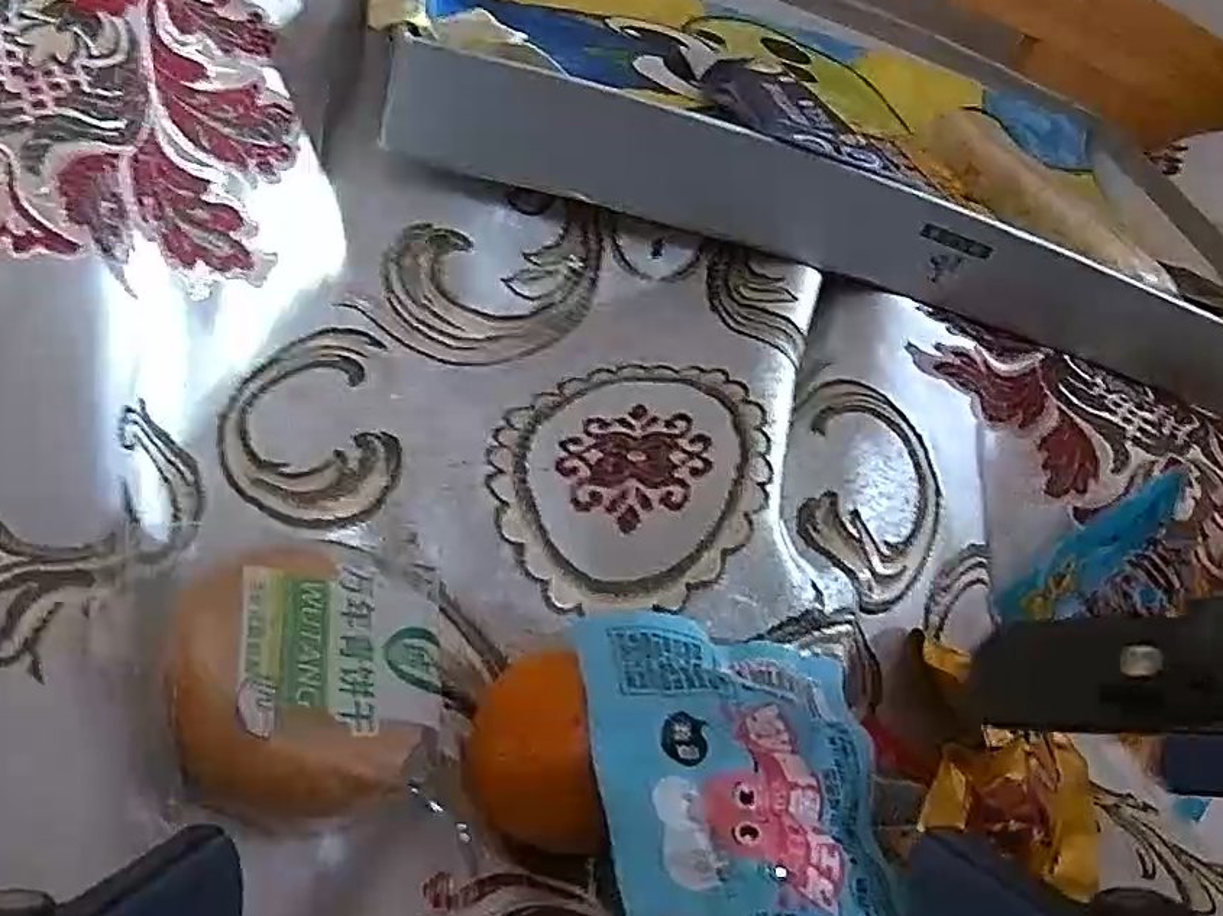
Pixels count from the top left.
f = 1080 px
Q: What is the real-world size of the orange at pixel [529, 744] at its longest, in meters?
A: 0.03 meters
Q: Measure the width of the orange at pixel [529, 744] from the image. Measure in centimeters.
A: 2 centimeters
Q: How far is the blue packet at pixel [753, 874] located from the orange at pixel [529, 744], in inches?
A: 2 inches
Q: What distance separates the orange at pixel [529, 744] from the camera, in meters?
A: 0.19 meters
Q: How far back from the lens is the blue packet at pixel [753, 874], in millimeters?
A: 172 millimeters
